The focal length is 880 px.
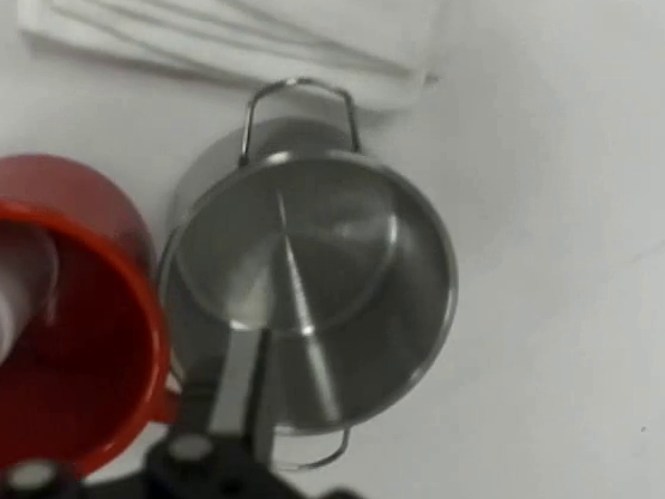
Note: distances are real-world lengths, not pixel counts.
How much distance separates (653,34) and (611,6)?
21mm

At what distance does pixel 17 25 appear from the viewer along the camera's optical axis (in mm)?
300

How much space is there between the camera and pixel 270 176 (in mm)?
296

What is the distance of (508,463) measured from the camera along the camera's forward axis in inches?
15.46

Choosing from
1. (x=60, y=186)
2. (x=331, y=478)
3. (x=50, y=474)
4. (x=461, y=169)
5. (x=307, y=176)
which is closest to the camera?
(x=50, y=474)

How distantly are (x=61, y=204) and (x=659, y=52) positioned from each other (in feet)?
0.76

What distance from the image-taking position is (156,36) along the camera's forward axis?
30.0 cm

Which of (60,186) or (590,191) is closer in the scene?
(60,186)

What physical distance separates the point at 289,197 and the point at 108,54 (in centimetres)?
7.9

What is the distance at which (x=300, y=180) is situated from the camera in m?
0.30

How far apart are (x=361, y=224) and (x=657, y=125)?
0.431 ft

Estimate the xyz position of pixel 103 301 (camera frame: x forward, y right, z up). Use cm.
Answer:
(31.1, -8.1, -1.8)

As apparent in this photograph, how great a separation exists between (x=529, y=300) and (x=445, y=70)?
104mm

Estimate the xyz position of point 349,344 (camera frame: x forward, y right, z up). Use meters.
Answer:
(0.315, 0.006, -0.034)

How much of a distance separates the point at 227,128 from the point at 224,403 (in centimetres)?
20.8

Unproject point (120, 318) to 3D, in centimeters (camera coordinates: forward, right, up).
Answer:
(30.8, -7.4, -2.4)

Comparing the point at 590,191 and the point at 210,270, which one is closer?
the point at 210,270

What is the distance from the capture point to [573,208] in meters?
0.35

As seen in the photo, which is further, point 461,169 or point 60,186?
point 461,169

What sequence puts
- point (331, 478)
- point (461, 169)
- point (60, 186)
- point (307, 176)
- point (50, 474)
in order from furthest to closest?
point (331, 478), point (461, 169), point (307, 176), point (60, 186), point (50, 474)

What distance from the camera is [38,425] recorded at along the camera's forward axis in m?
0.27

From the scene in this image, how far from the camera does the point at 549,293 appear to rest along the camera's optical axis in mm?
367

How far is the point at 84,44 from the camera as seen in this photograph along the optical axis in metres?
0.30
